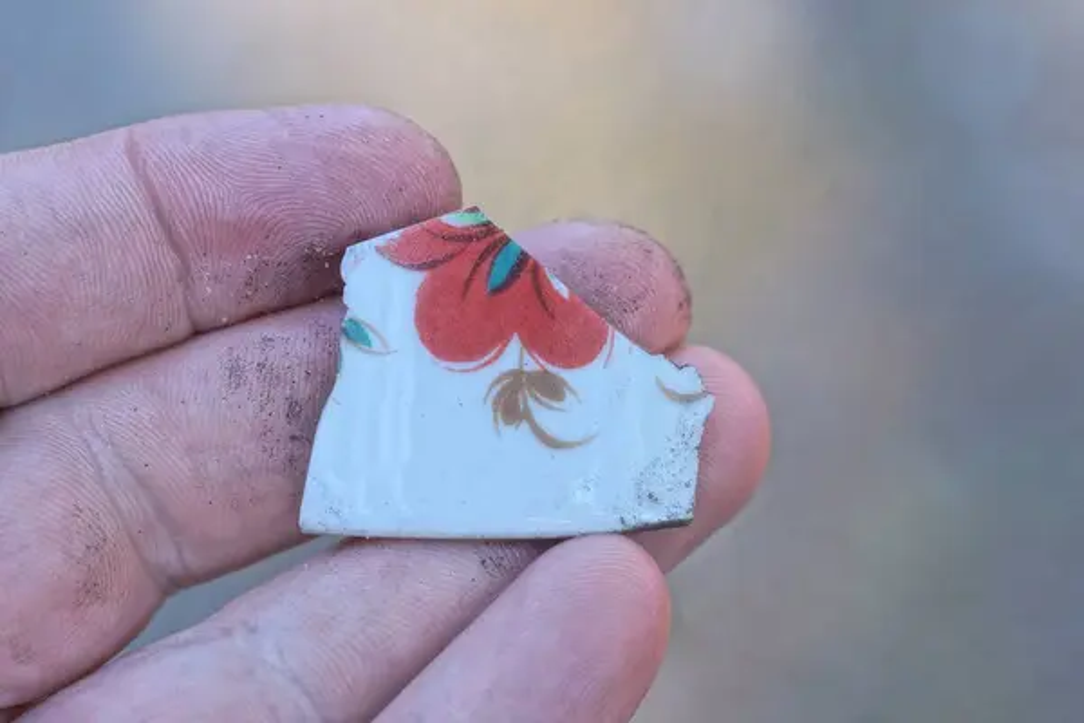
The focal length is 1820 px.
### Give me the width of the broken pottery fragment, please. Reply in plain English.
I'd put it at 3.4 cm.

### Tell me how far into the scene the broken pottery fragment sits, measured from the camera. Reply in plain English.
16.6 cm, roughly.

